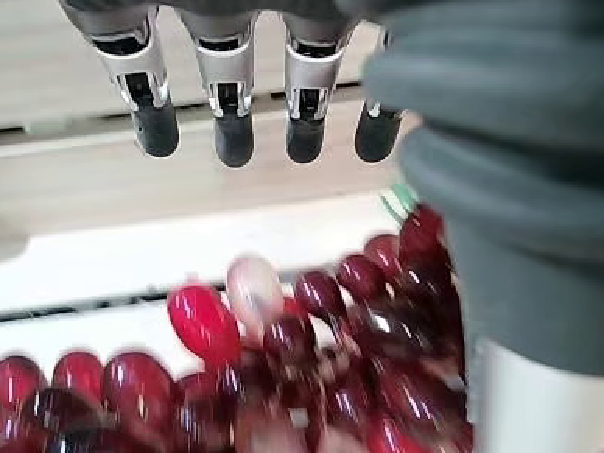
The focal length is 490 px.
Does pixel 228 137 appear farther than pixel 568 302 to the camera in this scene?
Yes

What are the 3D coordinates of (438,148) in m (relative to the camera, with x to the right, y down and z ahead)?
(0.017, -0.010, 0.064)

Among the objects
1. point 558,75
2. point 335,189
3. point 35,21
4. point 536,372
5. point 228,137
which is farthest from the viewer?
point 335,189

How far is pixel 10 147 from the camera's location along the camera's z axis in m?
0.286

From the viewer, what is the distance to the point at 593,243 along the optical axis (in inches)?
2.16

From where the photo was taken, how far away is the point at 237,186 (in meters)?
0.316

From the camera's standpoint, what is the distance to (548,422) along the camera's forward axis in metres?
0.073

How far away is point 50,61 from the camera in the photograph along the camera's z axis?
0.263m

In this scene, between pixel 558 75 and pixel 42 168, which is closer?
pixel 558 75

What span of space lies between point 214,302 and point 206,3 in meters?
0.119

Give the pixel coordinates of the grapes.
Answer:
(214, 442)

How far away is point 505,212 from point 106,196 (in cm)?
29.1

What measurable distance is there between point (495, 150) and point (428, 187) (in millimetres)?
11

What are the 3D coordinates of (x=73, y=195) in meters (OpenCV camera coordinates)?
(-0.147, -0.020, 0.306)

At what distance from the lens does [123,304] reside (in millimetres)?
264

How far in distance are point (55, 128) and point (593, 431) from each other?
29.9cm

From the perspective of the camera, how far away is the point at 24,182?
0.978 feet

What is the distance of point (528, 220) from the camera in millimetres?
57
